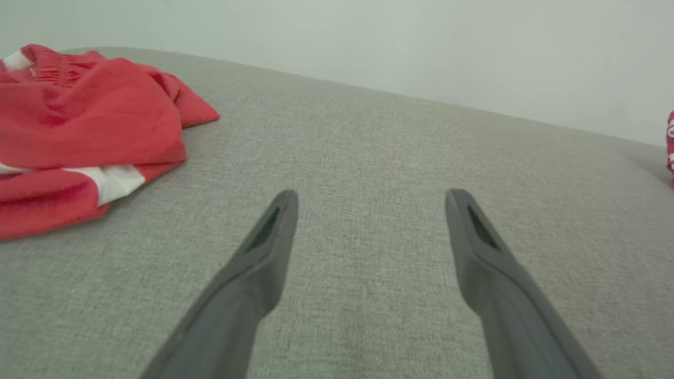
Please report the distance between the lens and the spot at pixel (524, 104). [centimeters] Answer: Its depth is about 56.3 centimeters.
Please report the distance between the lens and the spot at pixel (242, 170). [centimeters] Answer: Its depth is about 23.7 centimeters.
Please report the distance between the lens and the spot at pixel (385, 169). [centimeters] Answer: Its depth is about 25.6 centimeters.
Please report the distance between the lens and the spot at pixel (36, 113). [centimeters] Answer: Its depth is about 18.5 centimeters.
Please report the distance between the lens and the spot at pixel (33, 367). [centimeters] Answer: Its depth is about 14.4 centimeters.
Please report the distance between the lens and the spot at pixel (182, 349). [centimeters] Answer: Its depth is about 6.5 centimeters.
